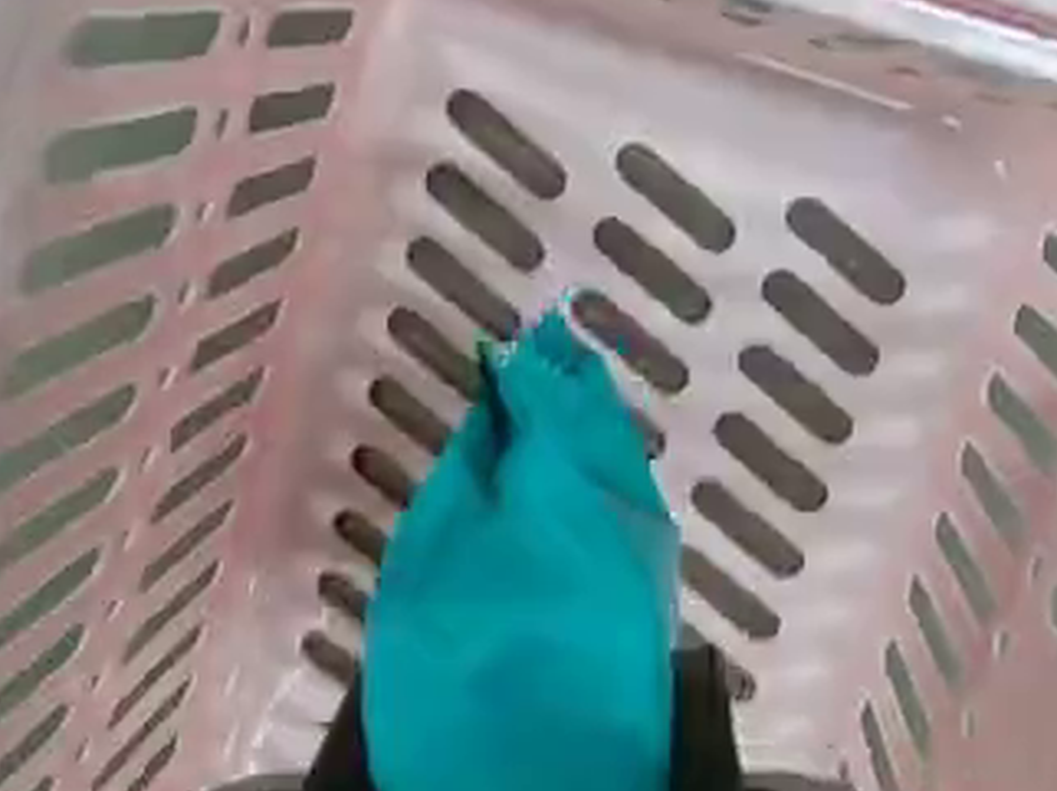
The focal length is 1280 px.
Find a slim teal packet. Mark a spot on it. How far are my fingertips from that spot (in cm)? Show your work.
Where the fingertips would meet: at (552, 700), depth ~ 15.6 cm
Slim teal packet: at (520, 690), depth ~ 12.1 cm
Ahead = object depth - fingertip depth = 12.1 - 15.6 = -3.5 cm
Right of the fingertips ~ -0.1 cm
Down from the fingertips ~ -1.3 cm
Straight-line distance = sqrt(ahead**2 + right**2 + down**2) = sqrt((-3.5)**2 + (-0.1)**2 + (-1.3)**2) = 3.7 cm
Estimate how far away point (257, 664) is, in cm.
32.9
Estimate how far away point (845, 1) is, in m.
0.14
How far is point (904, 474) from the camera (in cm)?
30.2
